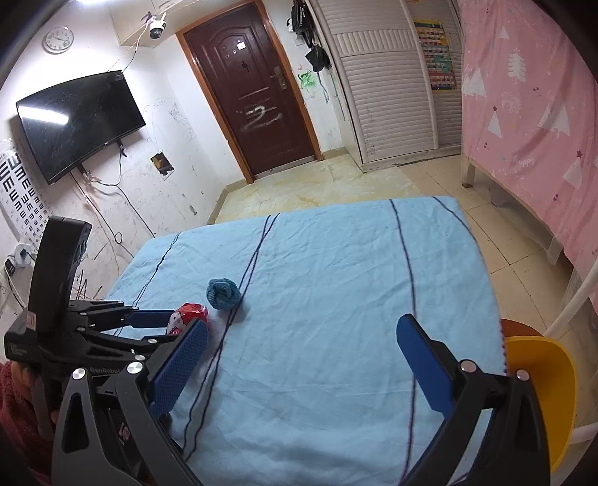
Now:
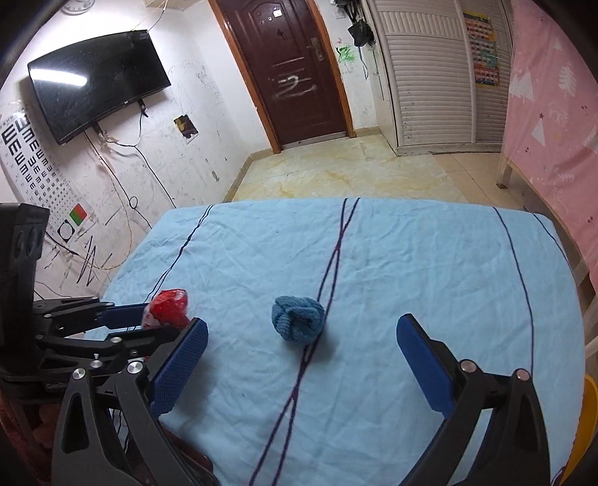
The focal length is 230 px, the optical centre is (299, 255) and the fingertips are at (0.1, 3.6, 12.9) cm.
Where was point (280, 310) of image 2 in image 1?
[210, 287]
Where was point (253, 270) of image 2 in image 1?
[204, 273]
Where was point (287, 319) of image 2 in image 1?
[213, 292]
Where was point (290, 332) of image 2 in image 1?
[215, 301]
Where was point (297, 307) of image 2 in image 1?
[216, 282]
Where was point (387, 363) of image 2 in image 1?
[280, 319]
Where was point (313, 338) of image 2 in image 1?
[230, 304]
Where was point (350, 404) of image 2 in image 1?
[253, 348]
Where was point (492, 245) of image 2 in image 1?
[379, 228]
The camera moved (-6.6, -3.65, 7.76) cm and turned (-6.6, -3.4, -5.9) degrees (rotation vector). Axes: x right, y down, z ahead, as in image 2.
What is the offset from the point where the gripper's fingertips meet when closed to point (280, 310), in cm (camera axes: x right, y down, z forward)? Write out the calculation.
Same point in image 1: (210, 287)
Lens distortion: small
With the camera's turn undone = (210, 287) rotated by (6.6, 3.4, 5.9) degrees = (225, 252)
Disparity in y = 252 - 310 = -58 px
Pixels from centre = 252 - 255 = -3 px
Depth = (focal length * move down - pixels from centre * move ahead) / disparity = (230 * (-3.65) - (-3) * 7.76) / (-58) = (-839.5 - (-23.28)) / (-58) = -816.22 / (-58) = 14.1 cm
Right of the camera = (x - centre x) * depth / focal length = (280 - 299) * 14.1 / 230 = -1.2 cm
Down from the camera = (y - centre y) * depth / focal length = (310 - 255) * 14.1 / 230 = 3.4 cm
From the fingertips = (right, down, depth) - fingertips = (-1.2, 3.4, 14.1) - (0.1, 3.6, 12.9) = (-1.3, -0.2, 1.2) cm
Between the fingers? maybe
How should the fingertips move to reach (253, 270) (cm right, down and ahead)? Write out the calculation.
Same point in image 1: (204, 273)
Lens distortion: too large to triangulate
Depth by eye ~ 21.3 cm
Right of the camera = (x - centre x) * depth / focal length = (253 - 299) * 21.3 / 230 = -4.3 cm
Down from the camera = (y - centre y) * depth / focal length = (270 - 255) * 21.3 / 230 = 1.4 cm
From the fingertips = (right, down, depth) - fingertips = (-4.3, 1.4, 21.3) - (0.1, 3.6, 12.9) = (-4.4, -2.2, 8.4) cm
Between the fingers? no
